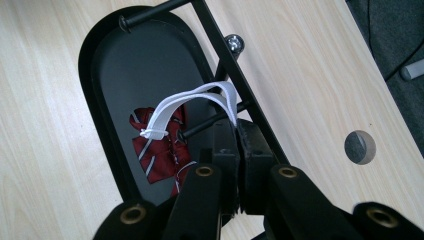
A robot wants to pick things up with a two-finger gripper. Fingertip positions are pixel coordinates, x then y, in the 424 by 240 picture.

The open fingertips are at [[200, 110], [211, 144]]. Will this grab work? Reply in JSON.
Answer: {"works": true}

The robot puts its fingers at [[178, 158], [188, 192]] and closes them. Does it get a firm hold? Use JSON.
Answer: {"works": false, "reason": "misses"}

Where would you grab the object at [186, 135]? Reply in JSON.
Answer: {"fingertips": [[187, 116], [197, 148]]}

